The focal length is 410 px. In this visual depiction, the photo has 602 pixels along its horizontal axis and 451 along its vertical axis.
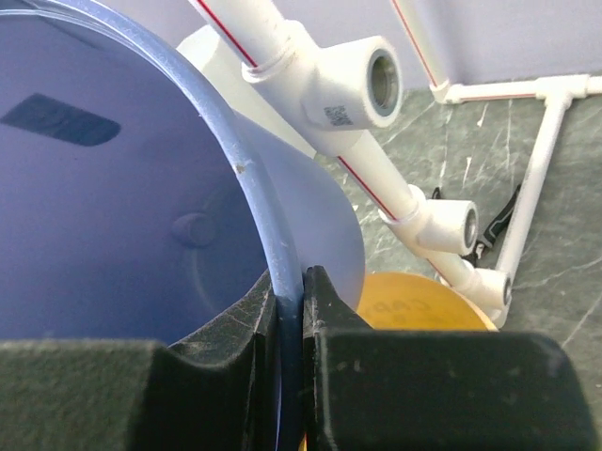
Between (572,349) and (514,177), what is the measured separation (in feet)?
0.828

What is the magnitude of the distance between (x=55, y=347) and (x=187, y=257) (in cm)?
24.7

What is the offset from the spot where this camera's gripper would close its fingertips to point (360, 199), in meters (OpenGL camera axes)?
(0.109, 0.065, -0.584)

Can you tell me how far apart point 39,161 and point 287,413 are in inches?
8.27

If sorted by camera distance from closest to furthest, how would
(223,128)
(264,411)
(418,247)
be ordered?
(264,411), (223,128), (418,247)

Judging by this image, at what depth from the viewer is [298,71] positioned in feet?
0.560

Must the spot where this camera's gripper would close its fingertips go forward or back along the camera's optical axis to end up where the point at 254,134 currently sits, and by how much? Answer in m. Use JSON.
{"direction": "back", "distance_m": 0.020}

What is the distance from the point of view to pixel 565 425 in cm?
2.9

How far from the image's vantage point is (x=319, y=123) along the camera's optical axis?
186 mm

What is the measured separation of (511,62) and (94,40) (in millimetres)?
664

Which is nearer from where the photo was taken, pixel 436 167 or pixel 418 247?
pixel 418 247

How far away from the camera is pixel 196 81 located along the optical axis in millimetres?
118

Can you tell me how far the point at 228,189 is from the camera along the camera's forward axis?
0.848 feet

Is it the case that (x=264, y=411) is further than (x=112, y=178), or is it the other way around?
(x=112, y=178)

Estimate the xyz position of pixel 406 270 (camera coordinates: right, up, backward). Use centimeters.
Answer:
(16.1, -6.8, -61.8)

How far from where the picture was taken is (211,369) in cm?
4.9

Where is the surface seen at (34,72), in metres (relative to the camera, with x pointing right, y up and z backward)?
(-0.123, 0.071, -0.190)

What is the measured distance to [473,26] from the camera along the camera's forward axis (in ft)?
2.027

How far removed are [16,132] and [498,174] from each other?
0.592 m

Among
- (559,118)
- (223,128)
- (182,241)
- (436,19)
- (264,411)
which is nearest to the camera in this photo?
(264,411)

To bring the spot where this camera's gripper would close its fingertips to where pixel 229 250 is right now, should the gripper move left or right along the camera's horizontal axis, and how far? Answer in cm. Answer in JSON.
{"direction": "left", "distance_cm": 4.6}

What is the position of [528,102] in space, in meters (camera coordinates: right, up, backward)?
(0.360, 0.195, -0.631)

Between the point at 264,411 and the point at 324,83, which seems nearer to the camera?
the point at 264,411

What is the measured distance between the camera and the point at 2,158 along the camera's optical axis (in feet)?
0.738

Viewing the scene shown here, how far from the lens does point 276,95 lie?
7.06 inches

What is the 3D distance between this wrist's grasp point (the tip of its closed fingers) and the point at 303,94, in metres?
0.080

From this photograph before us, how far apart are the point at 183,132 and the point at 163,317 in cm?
12.8
